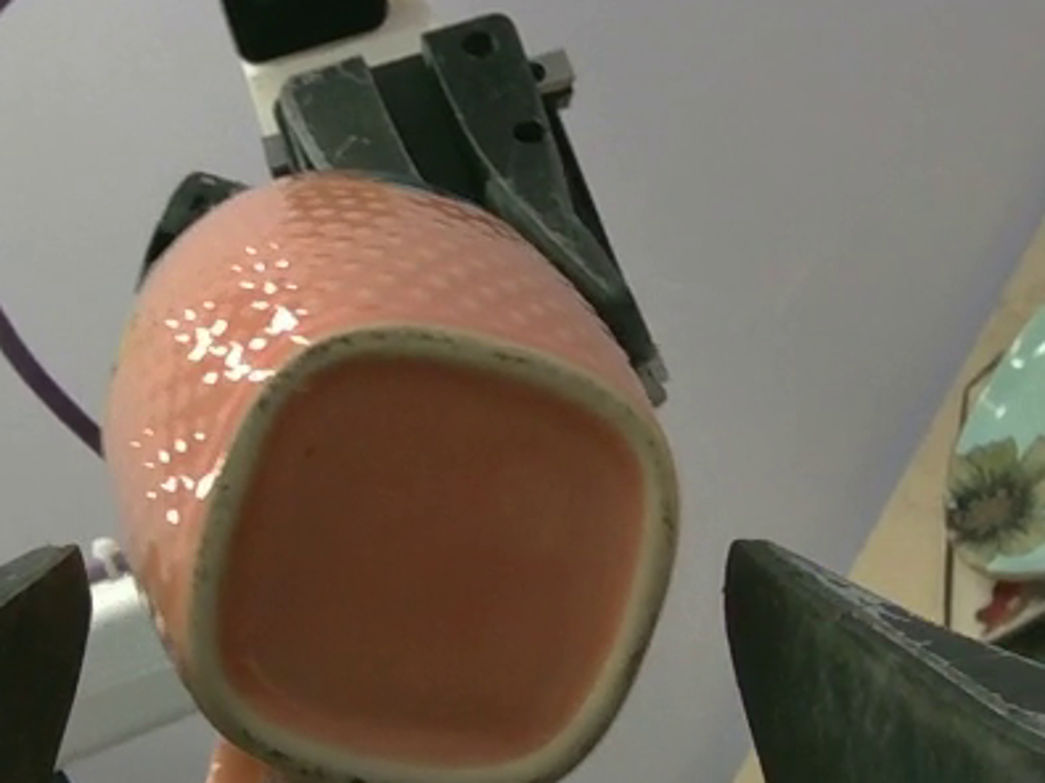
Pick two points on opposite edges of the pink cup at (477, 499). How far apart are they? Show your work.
Real size ≈ 5.9 cm
Edges: (135, 571), (671, 459)
Size in pixels = √((671 − 135)² + (571 − 459)²) = 548 px
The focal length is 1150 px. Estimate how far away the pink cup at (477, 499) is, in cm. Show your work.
Distance = focal length × real size ÷ size in pixels = 1150 × 5.9 ÷ 548 = 12.4 cm
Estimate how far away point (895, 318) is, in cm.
79.3
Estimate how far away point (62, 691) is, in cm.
13.5
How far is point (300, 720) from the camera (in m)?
0.117
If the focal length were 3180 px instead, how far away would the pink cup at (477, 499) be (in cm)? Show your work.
Distance = focal length × real size ÷ size in pixels = 3180 × 5.9 ÷ 548 = 34.2 cm
